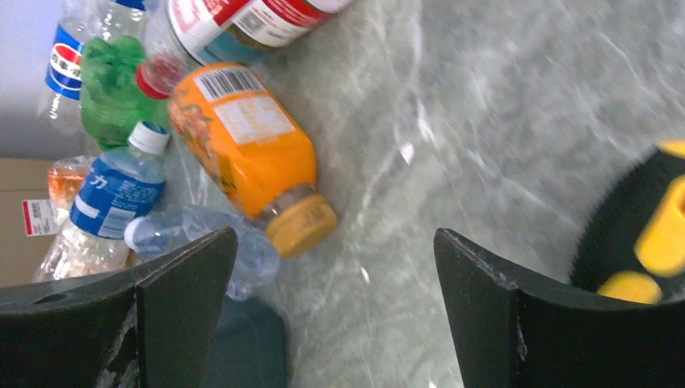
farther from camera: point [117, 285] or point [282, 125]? Point [282, 125]
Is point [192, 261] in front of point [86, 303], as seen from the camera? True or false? False
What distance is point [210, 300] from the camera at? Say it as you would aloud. Twelve centimetres
